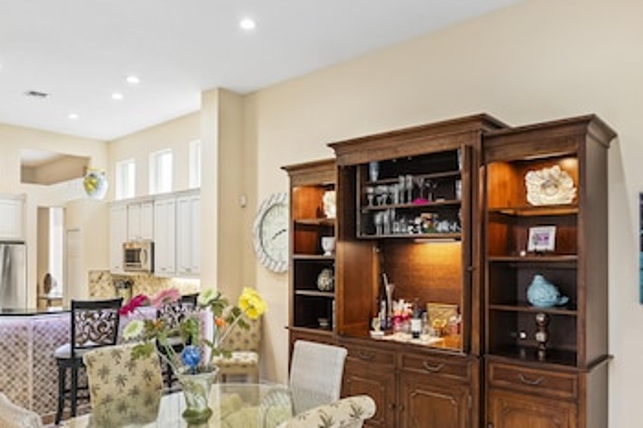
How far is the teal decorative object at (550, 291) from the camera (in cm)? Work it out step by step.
Edges: (526, 297), (568, 297)
Physical size ≈ 28.0 cm
Size in pixels = 568 − 526 = 42 px
Focal length ≈ 520 px
Distance from the camera = focal length × physical size / size in pixels = 520 × 28.0 / 42 = 346.7 cm
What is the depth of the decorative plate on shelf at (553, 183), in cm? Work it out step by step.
Edges: (524, 184), (576, 184)
Physical size ≈ 34.6 cm
Size in pixels = 576 − 524 = 52 px
Distance from the camera = focal length × physical size / size in pixels = 520 × 34.6 / 52 = 346.0 cm
